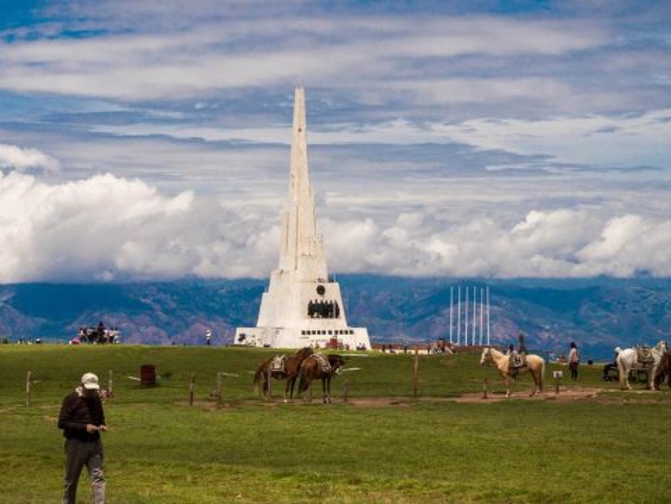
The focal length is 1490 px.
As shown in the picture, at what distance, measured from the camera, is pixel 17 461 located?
40617 millimetres

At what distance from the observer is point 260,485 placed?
118 ft

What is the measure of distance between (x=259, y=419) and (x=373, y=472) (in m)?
15.1

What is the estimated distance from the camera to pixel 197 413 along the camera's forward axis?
181ft

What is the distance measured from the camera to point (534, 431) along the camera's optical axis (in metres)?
47.9

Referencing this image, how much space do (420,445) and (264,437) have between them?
5.59 m

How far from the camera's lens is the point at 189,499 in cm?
3357

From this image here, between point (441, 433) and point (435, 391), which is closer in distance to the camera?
point (441, 433)

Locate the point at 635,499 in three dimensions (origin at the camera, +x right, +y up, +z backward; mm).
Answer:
(6647, -5470, -33138)

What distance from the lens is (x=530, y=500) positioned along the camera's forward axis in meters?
33.2

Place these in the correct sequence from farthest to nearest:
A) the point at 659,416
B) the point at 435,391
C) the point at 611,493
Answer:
1. the point at 435,391
2. the point at 659,416
3. the point at 611,493

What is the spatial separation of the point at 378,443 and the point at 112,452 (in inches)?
317

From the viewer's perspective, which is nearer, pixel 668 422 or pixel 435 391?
pixel 668 422

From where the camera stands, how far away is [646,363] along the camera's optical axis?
234ft

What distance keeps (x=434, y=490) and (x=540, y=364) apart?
1289 inches

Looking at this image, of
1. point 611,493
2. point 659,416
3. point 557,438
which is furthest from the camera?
point 659,416

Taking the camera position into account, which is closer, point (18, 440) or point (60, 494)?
point (60, 494)

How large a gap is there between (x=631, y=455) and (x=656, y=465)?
2.10m

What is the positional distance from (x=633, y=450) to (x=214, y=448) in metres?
12.3

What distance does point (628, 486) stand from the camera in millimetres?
35143

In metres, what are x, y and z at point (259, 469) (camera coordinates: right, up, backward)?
(-1.96, -5.60, -38.28)

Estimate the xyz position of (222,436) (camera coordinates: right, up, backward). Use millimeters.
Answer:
(-3624, -5921, -47875)

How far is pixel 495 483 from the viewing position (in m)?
35.8
